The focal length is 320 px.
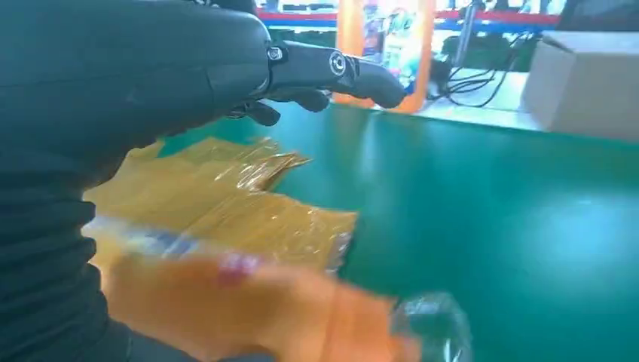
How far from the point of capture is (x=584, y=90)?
16.55 inches
